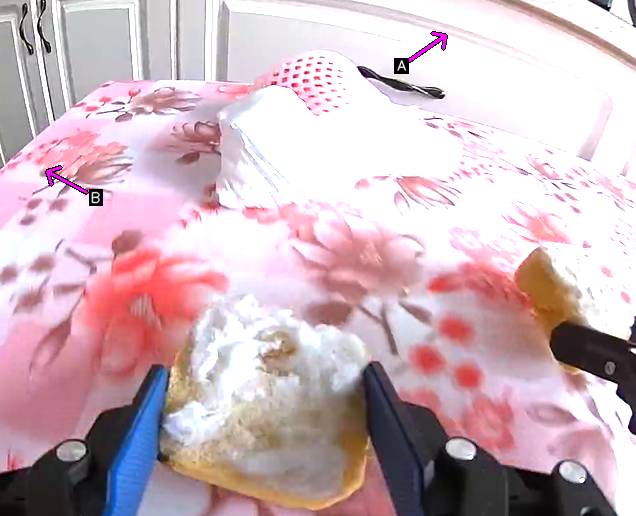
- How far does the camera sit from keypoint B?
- Around 0.25 m.
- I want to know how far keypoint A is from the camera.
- Around 0.46 m.
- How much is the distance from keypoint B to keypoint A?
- Around 0.49 m.
